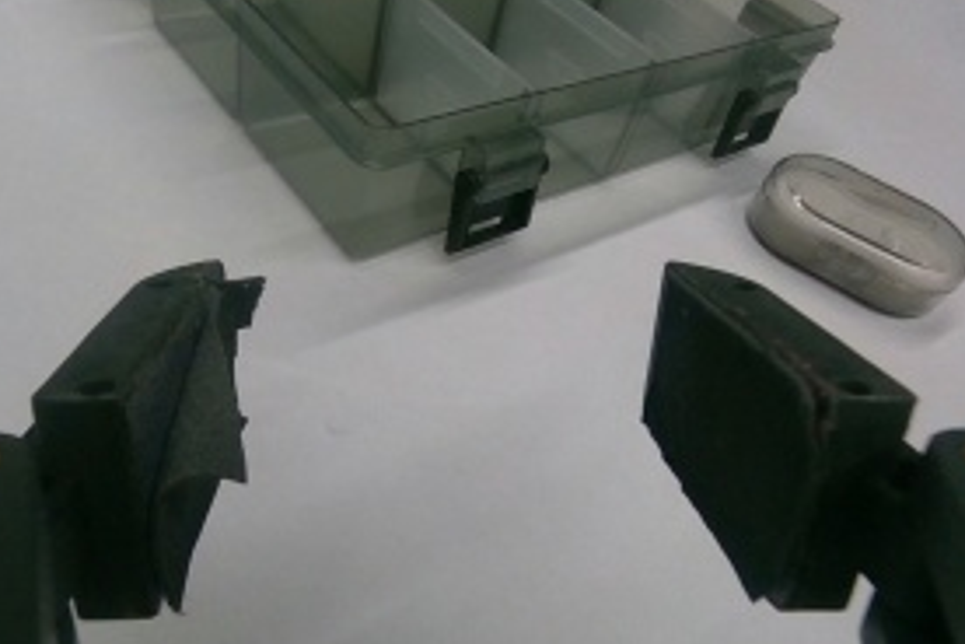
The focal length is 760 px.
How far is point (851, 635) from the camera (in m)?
0.159
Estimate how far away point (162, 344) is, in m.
0.084
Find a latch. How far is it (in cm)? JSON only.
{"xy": [505, 166], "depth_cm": 18.8}
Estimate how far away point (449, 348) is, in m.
0.186
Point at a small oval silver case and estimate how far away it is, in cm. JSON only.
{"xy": [854, 232], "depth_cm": 22.1}
